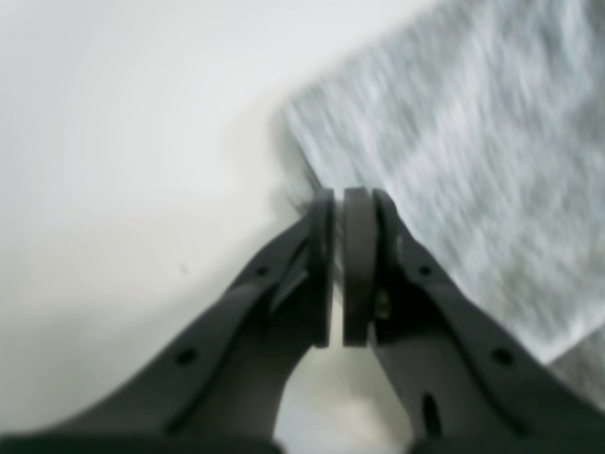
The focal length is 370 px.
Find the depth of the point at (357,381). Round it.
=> 13 centimetres.
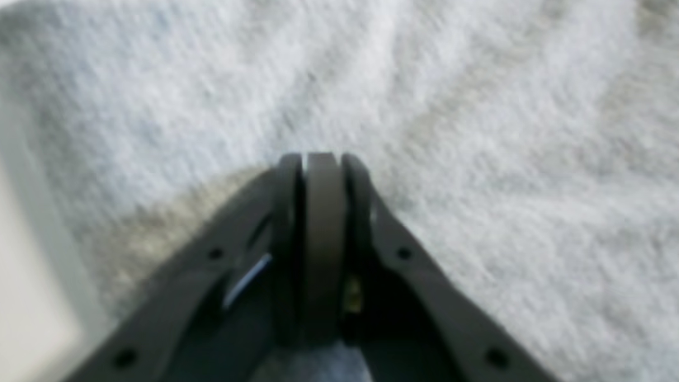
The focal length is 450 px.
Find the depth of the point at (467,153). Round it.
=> 14 centimetres.
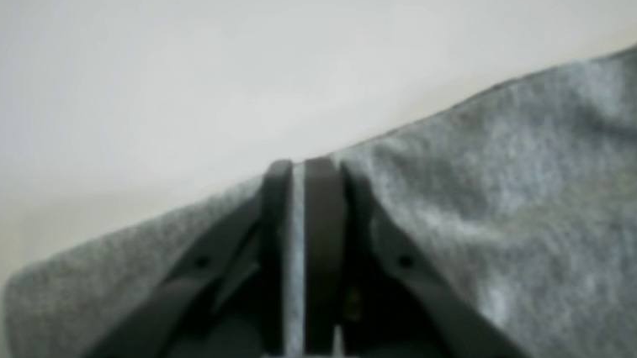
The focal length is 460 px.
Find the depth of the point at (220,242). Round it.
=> 9 centimetres.
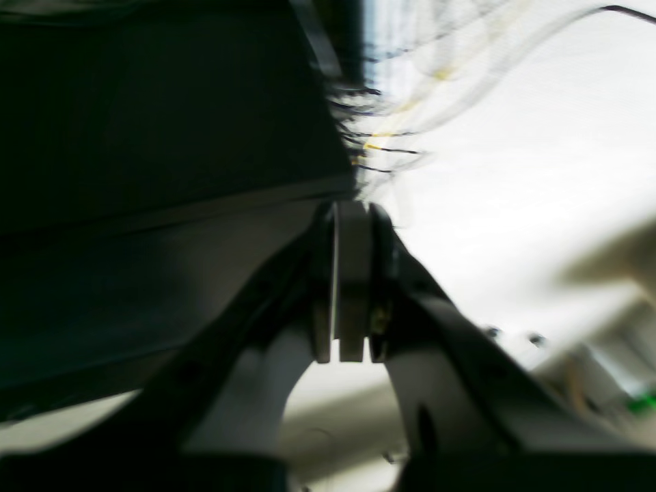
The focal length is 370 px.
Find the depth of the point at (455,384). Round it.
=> 6 centimetres.
